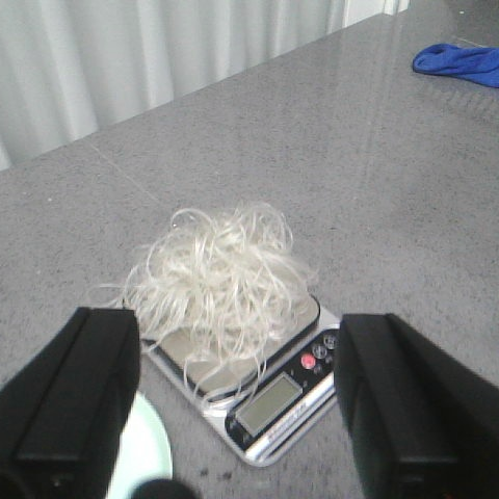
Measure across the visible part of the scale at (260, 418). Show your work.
True size ≈ 13.5 cm
Edge pixels: (202, 414), (320, 308)
Apparent size = √((320 − 202)² + (414 − 308)²) = 159 px
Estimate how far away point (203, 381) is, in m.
0.399
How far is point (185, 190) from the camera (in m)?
0.631
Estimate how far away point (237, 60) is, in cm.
85.3
